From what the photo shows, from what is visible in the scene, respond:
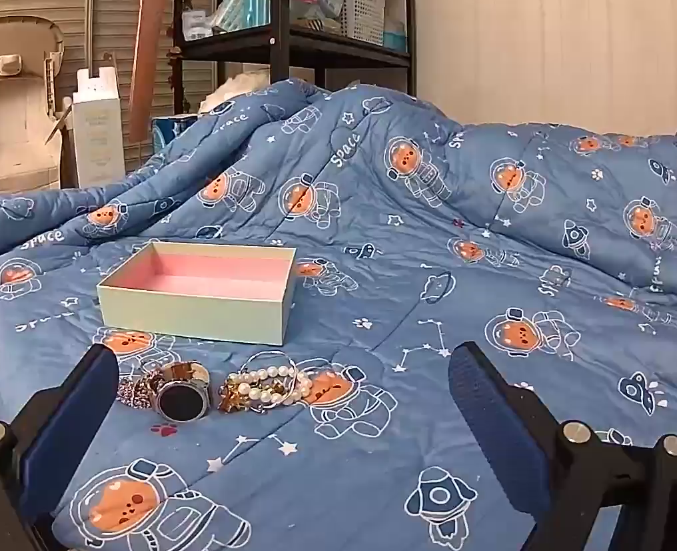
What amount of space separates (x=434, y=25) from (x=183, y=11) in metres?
0.966

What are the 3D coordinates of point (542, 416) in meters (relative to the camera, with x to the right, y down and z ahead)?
(0.046, 0.032, 0.080)

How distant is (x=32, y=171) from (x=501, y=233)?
4.838ft

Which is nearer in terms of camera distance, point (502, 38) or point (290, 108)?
point (290, 108)

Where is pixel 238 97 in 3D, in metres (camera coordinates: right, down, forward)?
(-0.210, -0.380, 0.802)

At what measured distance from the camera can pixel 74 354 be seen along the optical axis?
0.333 meters

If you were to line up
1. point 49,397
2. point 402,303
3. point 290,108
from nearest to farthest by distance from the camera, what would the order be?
1. point 49,397
2. point 402,303
3. point 290,108

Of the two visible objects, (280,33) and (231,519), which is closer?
(231,519)

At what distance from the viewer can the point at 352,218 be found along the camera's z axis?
0.684m

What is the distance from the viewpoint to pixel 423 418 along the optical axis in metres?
0.319

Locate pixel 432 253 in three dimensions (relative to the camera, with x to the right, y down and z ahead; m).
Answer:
(0.149, -0.033, 0.635)

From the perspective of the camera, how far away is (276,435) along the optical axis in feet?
0.958

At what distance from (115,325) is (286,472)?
0.258 metres

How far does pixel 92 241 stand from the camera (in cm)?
58.1

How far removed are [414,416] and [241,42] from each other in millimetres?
1042

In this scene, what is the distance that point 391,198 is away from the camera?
0.701 metres

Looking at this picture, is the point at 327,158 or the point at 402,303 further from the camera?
the point at 327,158

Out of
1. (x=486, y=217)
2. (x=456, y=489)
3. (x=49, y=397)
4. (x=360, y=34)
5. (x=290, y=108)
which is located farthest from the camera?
(x=360, y=34)

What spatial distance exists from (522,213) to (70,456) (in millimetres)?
677

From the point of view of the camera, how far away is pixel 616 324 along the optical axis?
40.0 cm

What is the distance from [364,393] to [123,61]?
1.908 metres

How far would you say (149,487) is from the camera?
223 millimetres

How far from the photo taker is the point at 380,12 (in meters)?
1.272
